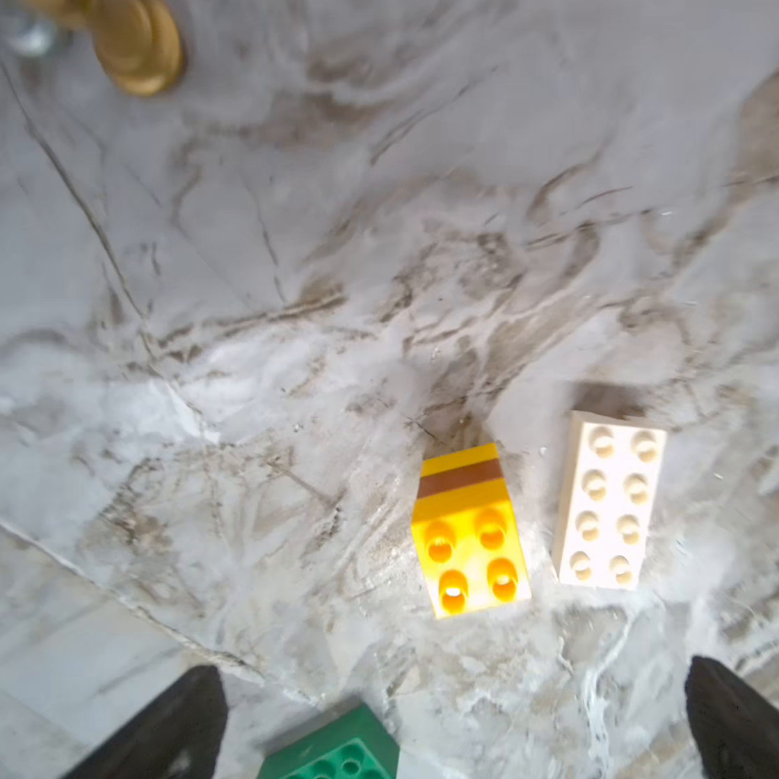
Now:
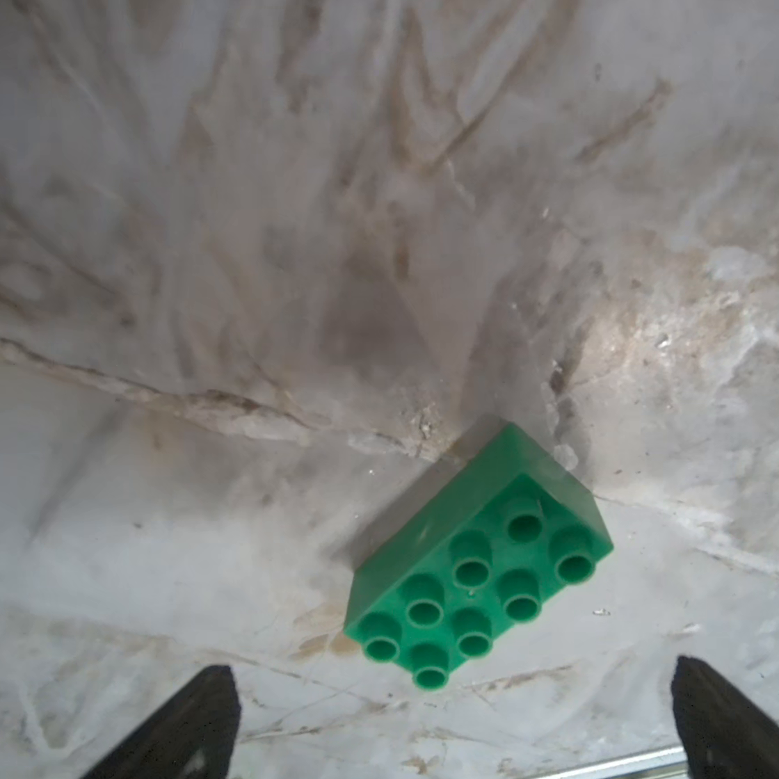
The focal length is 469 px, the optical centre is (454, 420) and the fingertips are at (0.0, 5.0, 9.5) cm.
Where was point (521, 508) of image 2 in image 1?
[350, 757]
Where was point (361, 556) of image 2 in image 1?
[271, 750]
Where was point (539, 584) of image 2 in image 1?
out of view
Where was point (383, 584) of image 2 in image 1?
[277, 775]
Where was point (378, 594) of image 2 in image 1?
out of view
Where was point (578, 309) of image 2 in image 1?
[403, 663]
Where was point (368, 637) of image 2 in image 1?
out of view
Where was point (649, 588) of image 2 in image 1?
out of view
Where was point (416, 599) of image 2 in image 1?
out of view
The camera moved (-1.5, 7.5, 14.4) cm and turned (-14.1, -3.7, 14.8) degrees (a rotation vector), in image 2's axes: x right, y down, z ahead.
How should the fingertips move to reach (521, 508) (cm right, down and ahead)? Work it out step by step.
In image 1: (350, 757)
Lens distortion: small, but non-square pixels can throw off triangulation
Estimated depth ≈ 10.1 cm
Right of the camera = (x - centre x) × depth / focal length = (521 - 454) × 10.1 / 469 = 1.4 cm
Down from the camera = (y - centre y) × depth / focal length = (508 - 420) × 10.1 / 469 = 1.9 cm
From the fingertips = (right, down, depth) - fingertips = (1.4, 1.9, 10.1) - (0.0, 5.0, 9.5) = (1.4, -3.1, 0.6) cm
Is that point where the fingertips would close? no
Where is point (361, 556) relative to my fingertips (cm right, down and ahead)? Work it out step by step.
In image 1: (271, 750)
Lens distortion: small, but non-square pixels can throw off triangulation
Estimated depth ≈ 13.4 cm
Right of the camera ≈ -2.7 cm
Down from the camera ≈ 3.6 cm
From the fingertips = (right, down, depth) - fingertips = (-2.7, 3.6, 13.4) - (0.0, 5.0, 9.5) = (-2.7, -1.4, 3.9) cm
Is that point where the fingertips would close? no
